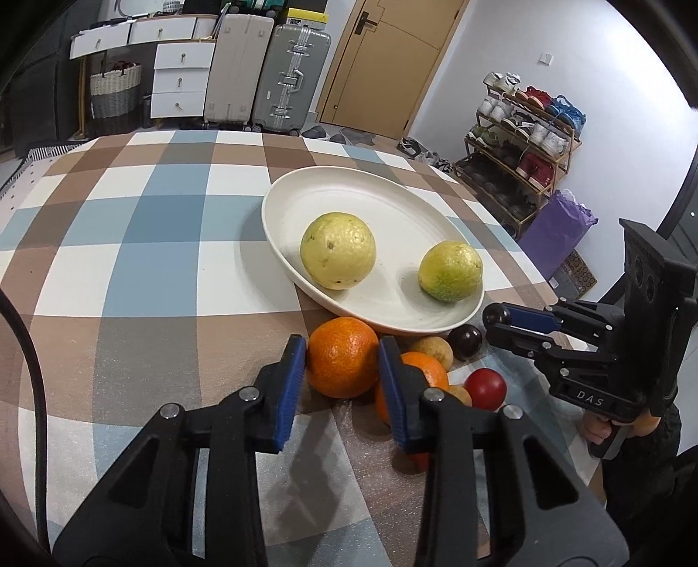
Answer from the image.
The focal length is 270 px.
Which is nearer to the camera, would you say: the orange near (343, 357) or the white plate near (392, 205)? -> orange
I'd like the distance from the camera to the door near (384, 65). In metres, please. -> 1.965
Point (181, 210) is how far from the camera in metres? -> 0.191
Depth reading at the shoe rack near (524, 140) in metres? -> 1.165
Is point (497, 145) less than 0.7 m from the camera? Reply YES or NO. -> NO
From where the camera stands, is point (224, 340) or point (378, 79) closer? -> point (224, 340)
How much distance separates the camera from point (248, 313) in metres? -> 0.152
